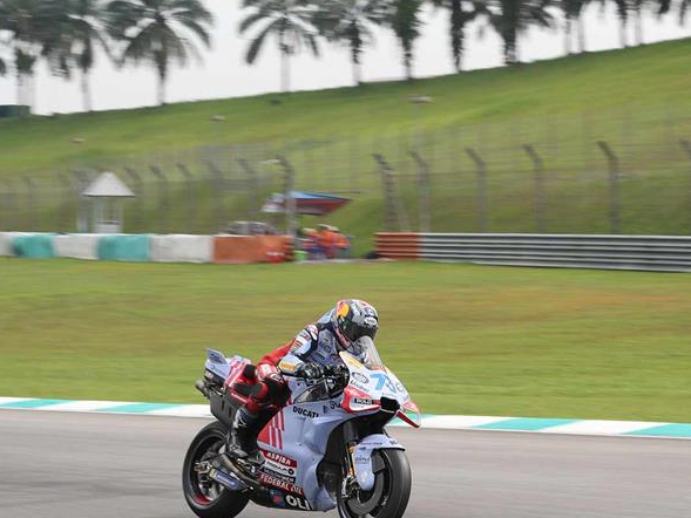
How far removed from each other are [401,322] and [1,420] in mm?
10006

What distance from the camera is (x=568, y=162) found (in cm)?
4004

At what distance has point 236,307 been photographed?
24492 millimetres

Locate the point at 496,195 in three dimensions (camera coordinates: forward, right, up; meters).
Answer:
(40.75, 4.58, 1.94)

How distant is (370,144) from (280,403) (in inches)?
1696

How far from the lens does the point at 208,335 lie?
67.2ft

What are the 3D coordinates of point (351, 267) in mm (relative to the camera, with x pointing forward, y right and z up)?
(34341, 149, -225)

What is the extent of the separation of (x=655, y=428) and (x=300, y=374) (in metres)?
5.36

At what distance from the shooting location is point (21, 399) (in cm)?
1449

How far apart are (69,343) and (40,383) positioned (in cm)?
416

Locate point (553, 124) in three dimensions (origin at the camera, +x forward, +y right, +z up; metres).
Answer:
(41.50, 6.39, 4.14)

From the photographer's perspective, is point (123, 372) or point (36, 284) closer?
point (123, 372)

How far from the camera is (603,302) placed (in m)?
23.3

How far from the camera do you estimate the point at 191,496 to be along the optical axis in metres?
7.72

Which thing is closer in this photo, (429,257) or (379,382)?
(379,382)

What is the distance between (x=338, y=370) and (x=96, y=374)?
10413 millimetres

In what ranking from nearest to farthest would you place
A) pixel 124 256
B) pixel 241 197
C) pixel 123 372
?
pixel 123 372, pixel 124 256, pixel 241 197

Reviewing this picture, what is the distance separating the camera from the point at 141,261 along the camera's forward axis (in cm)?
4068

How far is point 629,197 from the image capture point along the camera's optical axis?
37.3 m

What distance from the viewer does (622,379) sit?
14.9 metres

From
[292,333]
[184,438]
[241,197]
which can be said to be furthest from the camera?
[241,197]

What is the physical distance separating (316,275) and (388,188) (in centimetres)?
903

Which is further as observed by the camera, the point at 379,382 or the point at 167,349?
the point at 167,349
